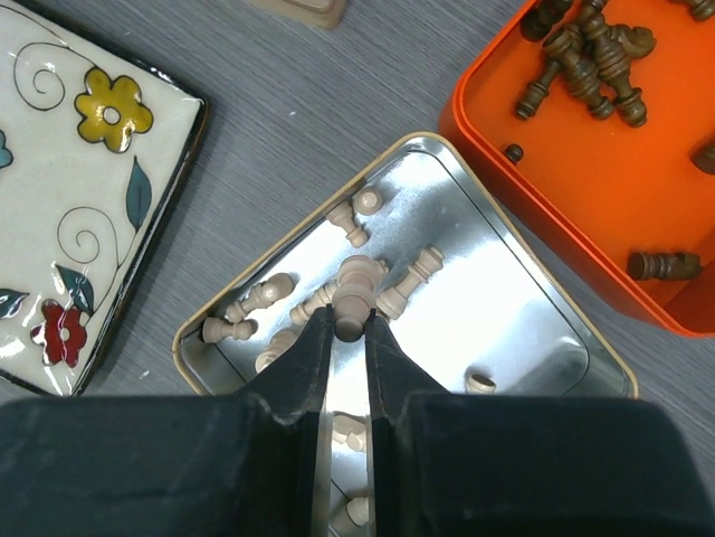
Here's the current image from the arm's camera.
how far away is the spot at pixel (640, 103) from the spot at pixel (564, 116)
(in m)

0.040 m

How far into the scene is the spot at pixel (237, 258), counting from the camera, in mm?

277 mm from the camera.

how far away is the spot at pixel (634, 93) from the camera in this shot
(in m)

It's 0.245 m away.

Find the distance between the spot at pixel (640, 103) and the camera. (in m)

I'd say 0.247 m.

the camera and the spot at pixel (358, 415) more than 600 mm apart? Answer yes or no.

No

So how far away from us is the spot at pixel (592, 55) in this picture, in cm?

The camera is 23.9 cm from the spot at pixel (592, 55).

